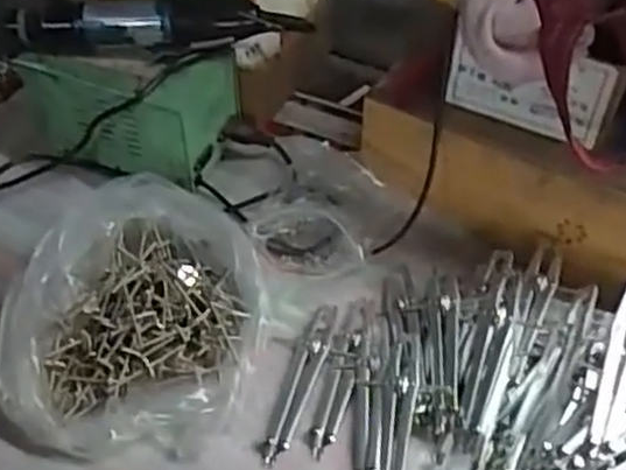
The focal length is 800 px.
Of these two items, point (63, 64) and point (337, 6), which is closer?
point (63, 64)

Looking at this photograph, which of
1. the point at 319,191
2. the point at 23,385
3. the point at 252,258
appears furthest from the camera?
the point at 319,191

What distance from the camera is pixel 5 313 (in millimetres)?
536

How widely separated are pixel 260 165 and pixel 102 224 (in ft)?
0.52

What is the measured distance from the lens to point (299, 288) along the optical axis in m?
0.59

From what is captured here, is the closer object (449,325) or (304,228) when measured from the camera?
(449,325)

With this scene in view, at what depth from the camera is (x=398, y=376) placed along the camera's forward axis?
526 mm

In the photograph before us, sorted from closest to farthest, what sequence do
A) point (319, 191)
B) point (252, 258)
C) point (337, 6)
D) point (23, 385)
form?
point (23, 385)
point (252, 258)
point (319, 191)
point (337, 6)

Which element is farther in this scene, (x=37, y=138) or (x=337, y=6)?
(x=337, y=6)

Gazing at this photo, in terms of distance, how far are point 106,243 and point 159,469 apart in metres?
0.17

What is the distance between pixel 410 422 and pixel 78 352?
0.752 ft

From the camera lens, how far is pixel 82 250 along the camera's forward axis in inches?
22.59

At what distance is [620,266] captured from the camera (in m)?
0.57

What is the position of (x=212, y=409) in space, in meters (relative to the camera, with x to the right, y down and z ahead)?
(-0.065, 0.113, 0.515)

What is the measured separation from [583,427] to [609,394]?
0.03 meters

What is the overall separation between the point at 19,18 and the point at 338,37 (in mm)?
318

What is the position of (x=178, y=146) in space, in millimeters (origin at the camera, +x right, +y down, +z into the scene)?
(-104, -69, 620)

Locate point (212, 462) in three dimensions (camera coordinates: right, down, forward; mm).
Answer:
(-64, 145, 507)

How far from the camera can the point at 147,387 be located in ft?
1.70

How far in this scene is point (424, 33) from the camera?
751mm

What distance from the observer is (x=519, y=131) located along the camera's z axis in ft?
1.89

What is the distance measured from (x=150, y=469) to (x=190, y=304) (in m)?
0.11

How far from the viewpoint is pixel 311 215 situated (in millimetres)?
611
